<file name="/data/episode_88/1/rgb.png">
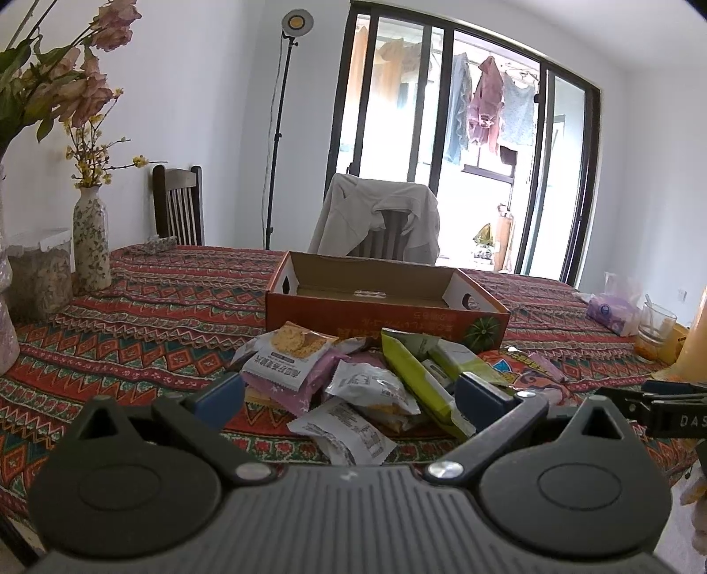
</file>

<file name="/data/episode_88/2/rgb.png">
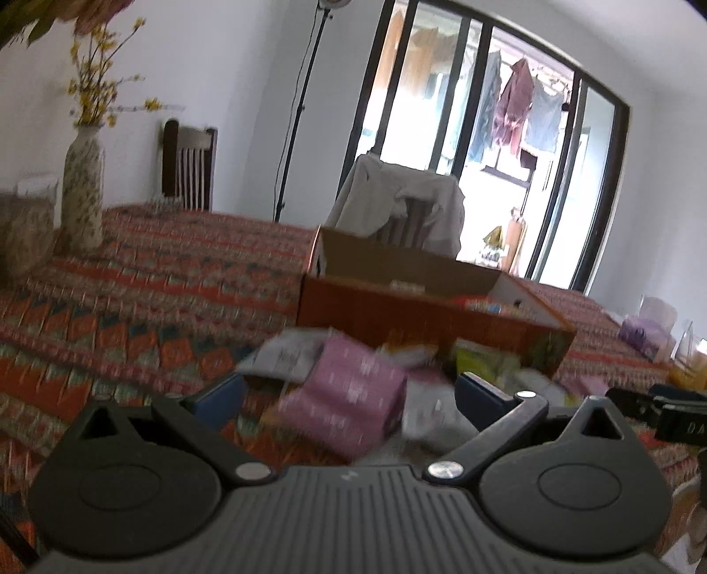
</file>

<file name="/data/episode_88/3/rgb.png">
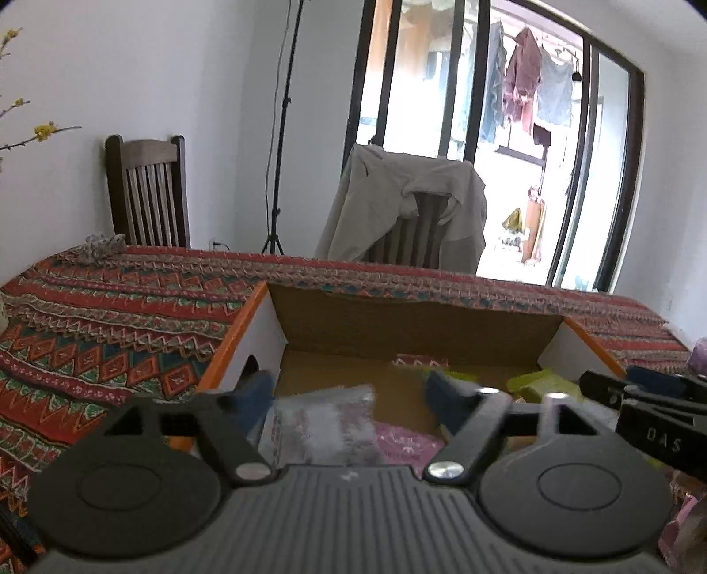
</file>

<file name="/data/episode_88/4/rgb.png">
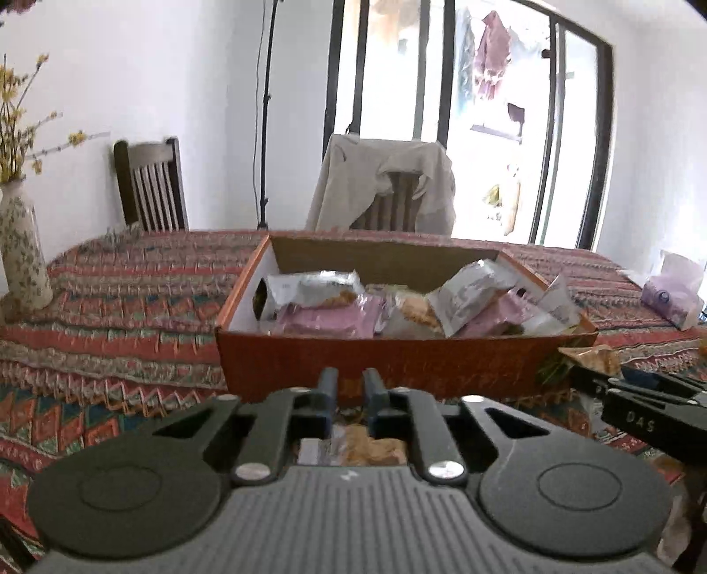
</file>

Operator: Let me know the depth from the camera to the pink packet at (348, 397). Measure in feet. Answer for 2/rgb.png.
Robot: 0.7
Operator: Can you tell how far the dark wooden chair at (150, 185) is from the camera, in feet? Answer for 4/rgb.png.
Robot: 2.8
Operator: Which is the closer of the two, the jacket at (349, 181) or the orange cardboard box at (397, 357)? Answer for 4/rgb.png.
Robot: orange cardboard box
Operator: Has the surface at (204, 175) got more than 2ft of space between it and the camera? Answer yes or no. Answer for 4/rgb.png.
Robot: Yes.
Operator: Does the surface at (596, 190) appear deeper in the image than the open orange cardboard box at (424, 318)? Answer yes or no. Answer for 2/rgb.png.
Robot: Yes.
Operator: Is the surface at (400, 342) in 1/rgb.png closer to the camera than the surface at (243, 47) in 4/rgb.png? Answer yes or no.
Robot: Yes.
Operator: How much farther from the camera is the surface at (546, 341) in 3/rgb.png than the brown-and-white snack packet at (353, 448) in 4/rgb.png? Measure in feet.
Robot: 0.4
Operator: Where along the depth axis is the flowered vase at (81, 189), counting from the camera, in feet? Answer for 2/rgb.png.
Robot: 1.1
